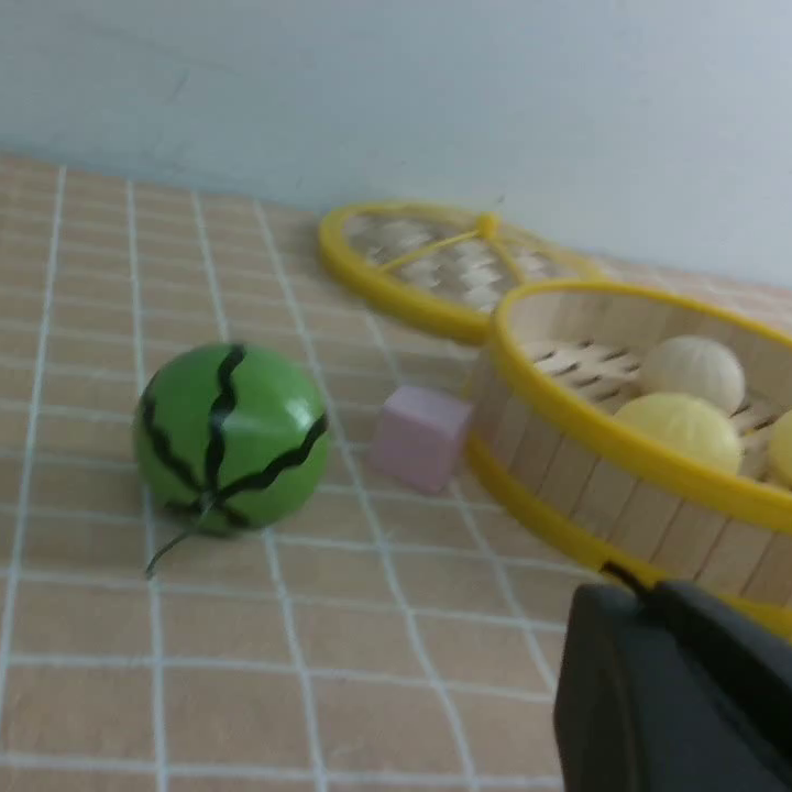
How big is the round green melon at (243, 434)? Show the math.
True size ≈ 7.2 cm
Opposite edges: (135, 455), (327, 418)
Size in pixels = √((327 − 135)² + (455 − 418)²) = 196 px
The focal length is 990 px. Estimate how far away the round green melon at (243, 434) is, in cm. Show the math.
Distance from the camera = focal length × true size ÷ size in pixels = 990 × 7.2 ÷ 196 = 36.4 cm
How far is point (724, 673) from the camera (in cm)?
9.6
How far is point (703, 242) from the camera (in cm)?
86.2
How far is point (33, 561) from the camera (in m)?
0.345
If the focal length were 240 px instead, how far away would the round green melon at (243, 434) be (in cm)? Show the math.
Distance from the camera = focal length × true size ÷ size in pixels = 240 × 7.2 ÷ 196 = 8.8 cm
